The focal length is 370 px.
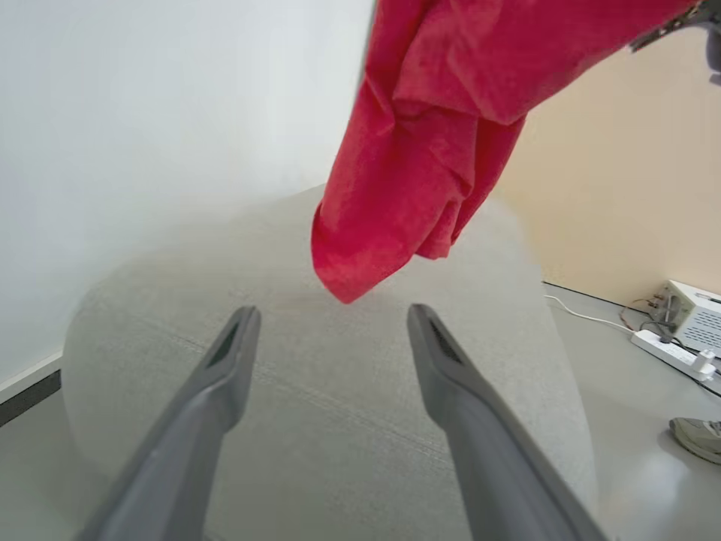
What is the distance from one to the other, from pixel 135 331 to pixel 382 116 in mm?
298

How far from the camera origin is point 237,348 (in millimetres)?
86

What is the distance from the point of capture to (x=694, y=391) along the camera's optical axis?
1025 millimetres

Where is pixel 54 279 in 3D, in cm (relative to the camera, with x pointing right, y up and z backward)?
(-48.8, -1.2, -52.9)

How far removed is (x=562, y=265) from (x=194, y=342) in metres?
1.419

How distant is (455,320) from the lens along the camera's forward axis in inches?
16.05

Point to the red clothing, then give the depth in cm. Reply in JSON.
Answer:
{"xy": [422, 150], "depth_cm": 23.1}

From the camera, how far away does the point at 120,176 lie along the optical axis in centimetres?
59.8

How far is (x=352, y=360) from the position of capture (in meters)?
0.330

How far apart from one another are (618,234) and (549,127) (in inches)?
17.41

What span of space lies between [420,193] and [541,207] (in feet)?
4.198

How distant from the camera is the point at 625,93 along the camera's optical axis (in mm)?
1164

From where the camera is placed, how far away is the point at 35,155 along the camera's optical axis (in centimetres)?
45.5

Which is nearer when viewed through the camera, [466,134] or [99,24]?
[466,134]

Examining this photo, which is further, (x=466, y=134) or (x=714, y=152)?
(x=714, y=152)

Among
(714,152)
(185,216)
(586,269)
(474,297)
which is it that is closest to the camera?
(474,297)

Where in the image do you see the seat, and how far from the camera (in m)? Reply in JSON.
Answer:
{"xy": [333, 420], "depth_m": 0.297}

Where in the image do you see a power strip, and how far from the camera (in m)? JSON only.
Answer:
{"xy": [669, 352], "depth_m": 1.129}

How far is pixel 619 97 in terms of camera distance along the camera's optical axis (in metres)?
1.173

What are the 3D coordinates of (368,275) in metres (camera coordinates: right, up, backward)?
(0.006, -0.004, -0.282)
